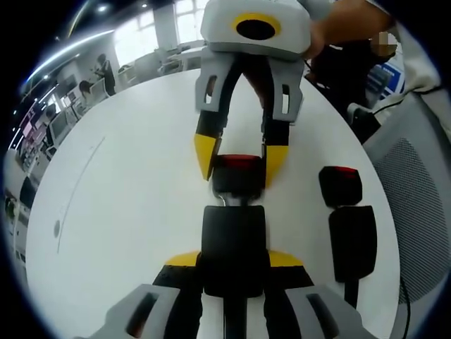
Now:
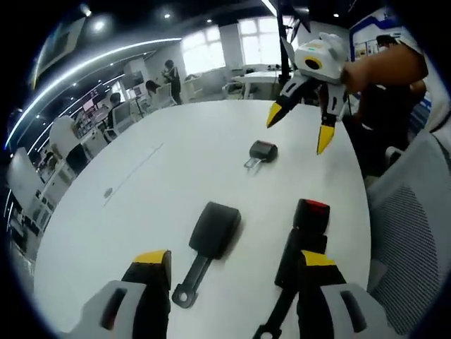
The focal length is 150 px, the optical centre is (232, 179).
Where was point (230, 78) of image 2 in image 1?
[165, 58]
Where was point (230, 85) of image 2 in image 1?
[166, 66]
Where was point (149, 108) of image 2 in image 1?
[85, 110]
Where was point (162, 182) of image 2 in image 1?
[111, 193]
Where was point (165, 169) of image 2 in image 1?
[111, 171]
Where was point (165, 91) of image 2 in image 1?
[99, 88]
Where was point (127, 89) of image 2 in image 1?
[61, 97]
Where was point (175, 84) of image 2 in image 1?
[109, 79]
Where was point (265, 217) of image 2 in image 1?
[284, 202]
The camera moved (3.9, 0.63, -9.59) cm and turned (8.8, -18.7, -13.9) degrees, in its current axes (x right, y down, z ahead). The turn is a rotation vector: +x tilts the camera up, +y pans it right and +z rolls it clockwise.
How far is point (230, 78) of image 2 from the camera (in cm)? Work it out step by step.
Match in image 1: (165, 58)
Lens distortion: too large to triangulate
Estimated depth ≈ 220.8 cm
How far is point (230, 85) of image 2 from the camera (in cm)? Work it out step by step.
Match in image 1: (166, 66)
Lens distortion: too large to triangulate
Estimated depth ≈ 218.5 cm
